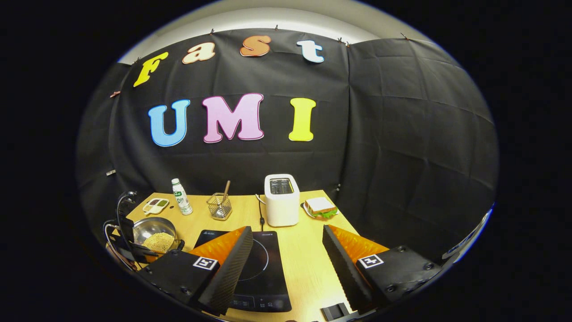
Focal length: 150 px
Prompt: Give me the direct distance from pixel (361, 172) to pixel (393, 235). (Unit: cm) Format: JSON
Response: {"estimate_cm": 57.0}

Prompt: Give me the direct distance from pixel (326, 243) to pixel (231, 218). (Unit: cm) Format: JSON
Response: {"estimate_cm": 57.4}

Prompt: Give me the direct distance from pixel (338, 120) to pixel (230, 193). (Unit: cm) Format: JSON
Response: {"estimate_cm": 94.8}

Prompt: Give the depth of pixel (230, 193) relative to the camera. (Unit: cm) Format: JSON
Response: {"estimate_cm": 91.6}

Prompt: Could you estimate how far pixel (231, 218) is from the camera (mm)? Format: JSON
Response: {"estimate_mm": 578}

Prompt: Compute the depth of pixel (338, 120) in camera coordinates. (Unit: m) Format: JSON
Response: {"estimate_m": 0.930}

